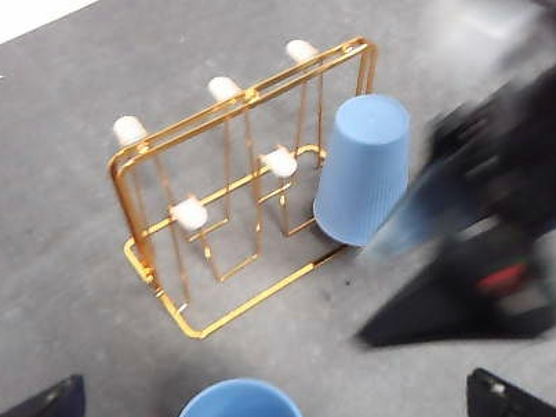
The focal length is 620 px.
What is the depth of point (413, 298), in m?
0.272
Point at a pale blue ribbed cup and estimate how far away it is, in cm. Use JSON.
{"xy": [364, 178], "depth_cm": 48.8}
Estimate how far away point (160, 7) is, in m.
0.814
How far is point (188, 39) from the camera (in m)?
0.776
